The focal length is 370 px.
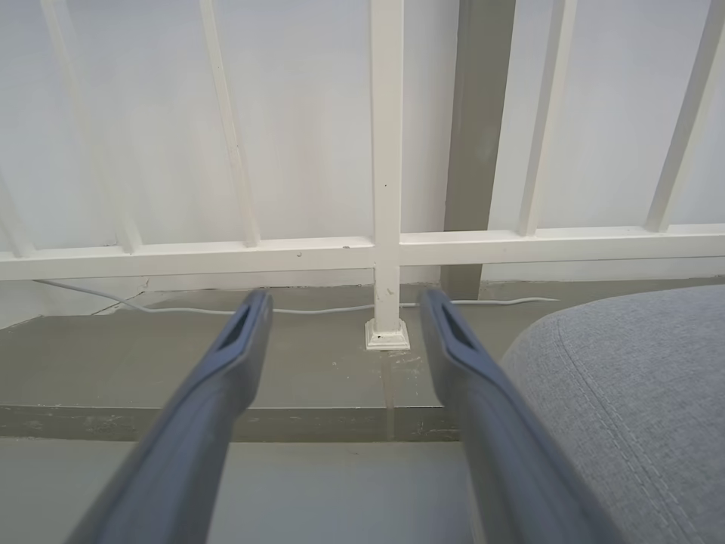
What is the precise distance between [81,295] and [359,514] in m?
0.726

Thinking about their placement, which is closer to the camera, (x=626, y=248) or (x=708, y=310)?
(x=708, y=310)

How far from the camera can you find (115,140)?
701 mm

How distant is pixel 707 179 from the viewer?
78.1cm

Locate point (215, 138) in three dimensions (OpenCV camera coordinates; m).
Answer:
(-0.293, -0.265, 0.709)

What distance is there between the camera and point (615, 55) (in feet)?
2.190

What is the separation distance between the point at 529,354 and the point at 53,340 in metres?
0.812

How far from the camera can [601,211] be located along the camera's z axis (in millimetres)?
808

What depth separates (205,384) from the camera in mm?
72

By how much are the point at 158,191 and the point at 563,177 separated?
2.766 feet

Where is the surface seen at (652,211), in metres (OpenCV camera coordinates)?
(0.425, -0.089, 0.565)

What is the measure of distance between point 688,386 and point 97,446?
711mm

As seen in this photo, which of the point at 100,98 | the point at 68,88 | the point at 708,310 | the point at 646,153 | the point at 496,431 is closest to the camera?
the point at 496,431

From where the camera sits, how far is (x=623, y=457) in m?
0.190

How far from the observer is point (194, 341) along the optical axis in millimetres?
647

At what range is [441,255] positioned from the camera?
0.559 meters

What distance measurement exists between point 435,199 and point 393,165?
12.60 inches

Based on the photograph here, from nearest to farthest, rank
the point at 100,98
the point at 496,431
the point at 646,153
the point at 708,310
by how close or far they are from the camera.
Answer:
the point at 496,431 < the point at 708,310 < the point at 100,98 < the point at 646,153

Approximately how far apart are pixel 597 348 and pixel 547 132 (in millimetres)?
349

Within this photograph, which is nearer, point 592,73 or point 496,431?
point 496,431

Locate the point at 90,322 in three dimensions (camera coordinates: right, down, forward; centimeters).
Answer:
(-56.0, 10.4, 70.6)

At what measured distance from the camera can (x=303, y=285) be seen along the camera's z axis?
0.844 m

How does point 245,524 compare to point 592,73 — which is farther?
point 592,73
